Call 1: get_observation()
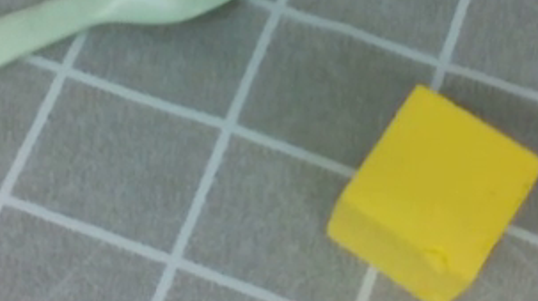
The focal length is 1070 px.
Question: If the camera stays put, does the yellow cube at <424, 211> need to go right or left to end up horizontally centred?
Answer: Left

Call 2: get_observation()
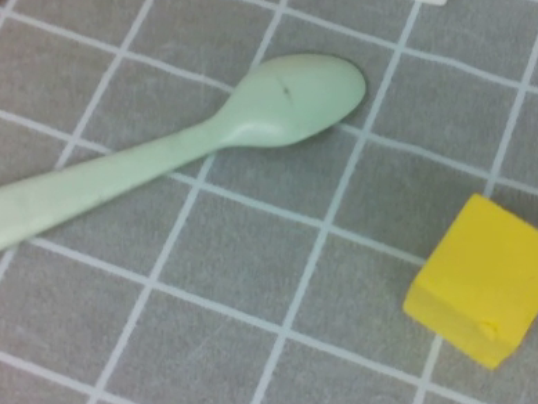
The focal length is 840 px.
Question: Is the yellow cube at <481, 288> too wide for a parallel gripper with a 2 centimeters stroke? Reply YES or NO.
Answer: YES

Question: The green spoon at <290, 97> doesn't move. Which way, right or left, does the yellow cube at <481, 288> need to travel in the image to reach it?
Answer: Left

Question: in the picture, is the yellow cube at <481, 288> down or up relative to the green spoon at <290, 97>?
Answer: Down

